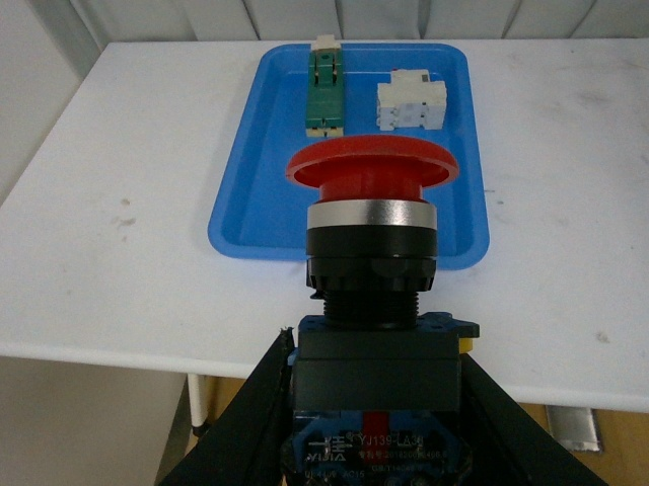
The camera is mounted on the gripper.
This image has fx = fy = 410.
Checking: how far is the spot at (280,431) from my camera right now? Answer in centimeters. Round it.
7 cm.
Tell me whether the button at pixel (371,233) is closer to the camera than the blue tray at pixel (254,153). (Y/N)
Y.
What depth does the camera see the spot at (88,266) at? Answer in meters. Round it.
0.43 m.
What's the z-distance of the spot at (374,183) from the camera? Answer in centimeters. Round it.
8 cm.
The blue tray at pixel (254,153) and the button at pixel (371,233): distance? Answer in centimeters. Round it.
42 cm.
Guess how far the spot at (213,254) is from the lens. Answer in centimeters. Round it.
42 cm.
